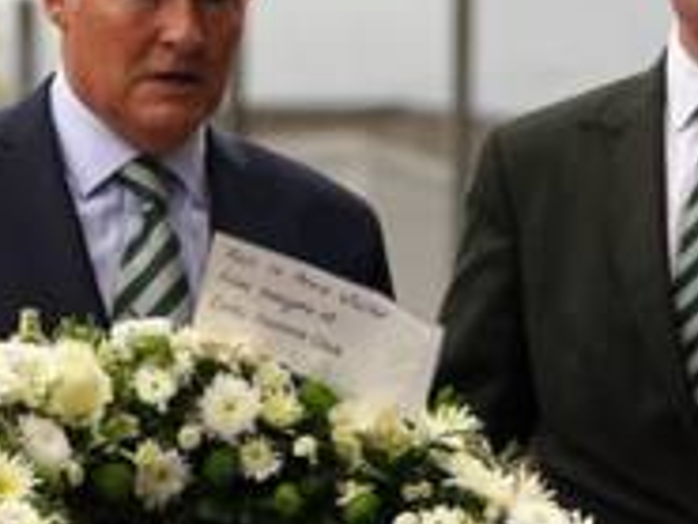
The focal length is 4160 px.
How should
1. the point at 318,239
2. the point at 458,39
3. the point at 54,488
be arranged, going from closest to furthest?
the point at 54,488 < the point at 318,239 < the point at 458,39

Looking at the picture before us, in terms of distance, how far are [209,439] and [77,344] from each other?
185 mm

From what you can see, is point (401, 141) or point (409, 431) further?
point (401, 141)

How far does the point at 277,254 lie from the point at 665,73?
941 mm

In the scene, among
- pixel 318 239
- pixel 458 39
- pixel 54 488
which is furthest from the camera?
pixel 458 39

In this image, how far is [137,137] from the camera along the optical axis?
520cm

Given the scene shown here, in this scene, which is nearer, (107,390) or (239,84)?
(107,390)

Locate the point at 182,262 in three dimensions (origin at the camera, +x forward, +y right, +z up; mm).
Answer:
(5220, -208, 0)

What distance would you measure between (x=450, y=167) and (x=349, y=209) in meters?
13.4

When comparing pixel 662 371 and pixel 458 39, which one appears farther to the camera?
pixel 458 39

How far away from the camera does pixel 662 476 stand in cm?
540

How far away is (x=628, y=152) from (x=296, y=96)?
14.5 metres

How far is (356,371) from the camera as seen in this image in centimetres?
482

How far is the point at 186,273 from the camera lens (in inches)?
205

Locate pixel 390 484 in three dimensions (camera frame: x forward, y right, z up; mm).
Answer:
(4717, 47, -252)

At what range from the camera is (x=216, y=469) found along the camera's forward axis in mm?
4634

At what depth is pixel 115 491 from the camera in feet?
15.1

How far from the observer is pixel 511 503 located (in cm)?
465

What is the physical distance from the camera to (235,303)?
4.79m

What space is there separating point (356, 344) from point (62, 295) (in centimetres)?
51

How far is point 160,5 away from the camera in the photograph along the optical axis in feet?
16.7

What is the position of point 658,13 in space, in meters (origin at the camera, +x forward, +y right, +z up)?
(17.77, 1.31, 1.06)

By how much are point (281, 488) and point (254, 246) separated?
341 mm
